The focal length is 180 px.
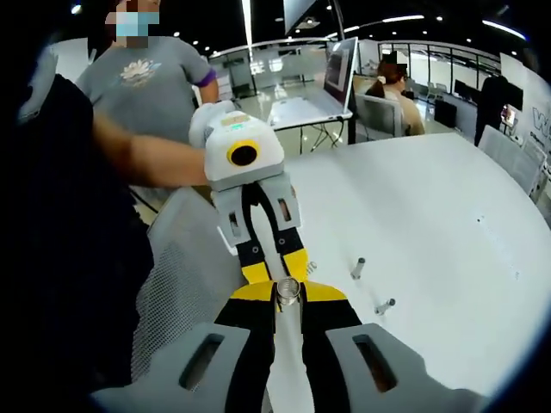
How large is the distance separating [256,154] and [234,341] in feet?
0.45

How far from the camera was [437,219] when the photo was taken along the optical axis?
0.32 metres

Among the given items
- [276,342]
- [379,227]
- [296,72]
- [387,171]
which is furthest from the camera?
[296,72]

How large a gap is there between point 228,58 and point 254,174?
5750 millimetres

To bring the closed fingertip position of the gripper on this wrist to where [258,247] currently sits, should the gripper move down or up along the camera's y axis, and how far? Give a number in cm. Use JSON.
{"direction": "up", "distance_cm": 2.3}

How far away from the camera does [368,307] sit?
234mm

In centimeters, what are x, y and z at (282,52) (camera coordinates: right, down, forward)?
(1.0, -423.2, 385.9)

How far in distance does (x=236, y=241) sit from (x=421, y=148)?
0.78 meters

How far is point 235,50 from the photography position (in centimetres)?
370.3

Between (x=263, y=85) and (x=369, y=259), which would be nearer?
(x=369, y=259)

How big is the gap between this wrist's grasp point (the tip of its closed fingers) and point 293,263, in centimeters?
2.6

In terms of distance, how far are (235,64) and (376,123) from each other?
499.9cm

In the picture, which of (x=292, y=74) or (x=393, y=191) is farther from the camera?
(x=292, y=74)

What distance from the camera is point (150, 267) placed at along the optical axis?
17.6cm

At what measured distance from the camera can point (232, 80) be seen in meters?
4.32

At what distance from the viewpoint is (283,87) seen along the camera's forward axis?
14.853 ft

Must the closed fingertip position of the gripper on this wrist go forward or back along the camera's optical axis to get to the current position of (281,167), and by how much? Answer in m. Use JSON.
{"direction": "forward", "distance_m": 0.051}

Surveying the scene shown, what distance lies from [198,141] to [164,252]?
0.17 m

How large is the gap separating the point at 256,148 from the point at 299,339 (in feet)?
0.88

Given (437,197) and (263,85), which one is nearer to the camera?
(437,197)

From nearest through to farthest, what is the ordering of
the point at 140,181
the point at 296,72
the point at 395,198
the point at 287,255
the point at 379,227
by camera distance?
the point at 287,255 < the point at 140,181 < the point at 379,227 < the point at 395,198 < the point at 296,72

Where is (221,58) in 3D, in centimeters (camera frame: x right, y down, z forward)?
(-175.6, -419.3, 381.9)

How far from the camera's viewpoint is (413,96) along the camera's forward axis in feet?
11.96

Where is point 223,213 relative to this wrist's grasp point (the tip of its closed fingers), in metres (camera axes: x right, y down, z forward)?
(-0.061, -0.051, 0.043)

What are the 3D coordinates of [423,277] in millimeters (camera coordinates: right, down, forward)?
(258, 137, 239)

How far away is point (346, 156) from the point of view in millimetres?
580

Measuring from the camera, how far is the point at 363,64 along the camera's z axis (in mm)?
3549
